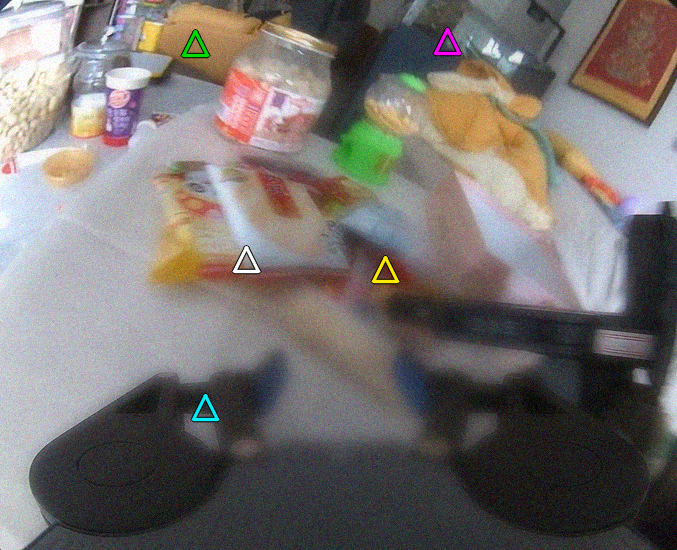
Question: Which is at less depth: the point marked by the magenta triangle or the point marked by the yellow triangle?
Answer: The point marked by the yellow triangle.

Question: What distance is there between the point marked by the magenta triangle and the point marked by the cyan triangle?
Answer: Approx. 1.917 m.

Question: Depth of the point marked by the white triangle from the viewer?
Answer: Approx. 0.168 m.

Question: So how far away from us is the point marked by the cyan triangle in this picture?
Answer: Approx. 0.084 m.

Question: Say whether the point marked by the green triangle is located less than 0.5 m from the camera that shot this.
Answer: No.

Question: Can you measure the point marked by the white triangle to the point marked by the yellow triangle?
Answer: Approx. 0.107 m.

